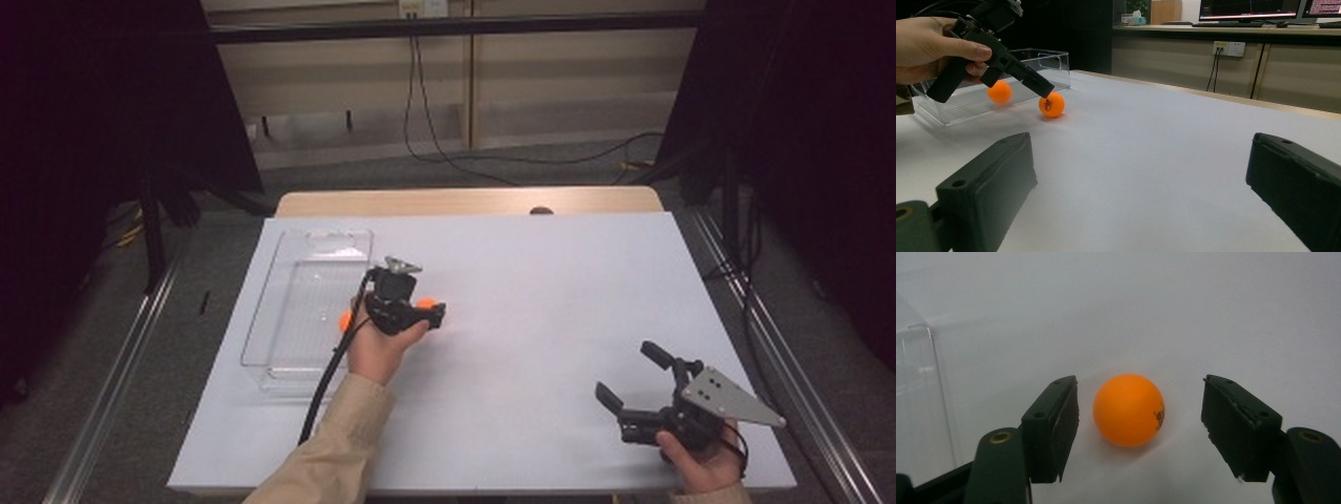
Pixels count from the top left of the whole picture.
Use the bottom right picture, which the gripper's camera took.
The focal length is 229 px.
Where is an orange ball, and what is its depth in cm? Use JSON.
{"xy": [1129, 410], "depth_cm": 11.3}
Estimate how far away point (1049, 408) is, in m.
0.073
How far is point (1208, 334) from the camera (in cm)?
18.6
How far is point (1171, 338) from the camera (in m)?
0.181
